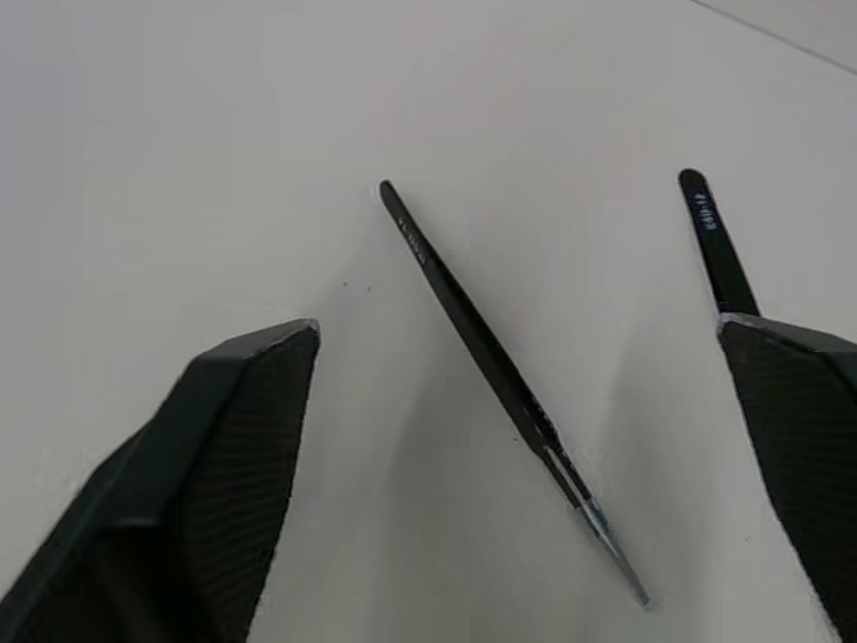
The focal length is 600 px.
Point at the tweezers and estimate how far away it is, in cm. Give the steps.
Pixel: (502, 372)
Edges: (379, 184), (648, 603)
Apparent size = √((648 − 379)² + (603 − 184)²) = 498 px
Real size ≈ 10.7 cm
Distance from the camera = focal length × real size / apparent size = 600 × 10.7 / 498 = 12.9 cm
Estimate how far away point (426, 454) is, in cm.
11.8
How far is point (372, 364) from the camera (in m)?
0.125
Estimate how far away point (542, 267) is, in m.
0.144
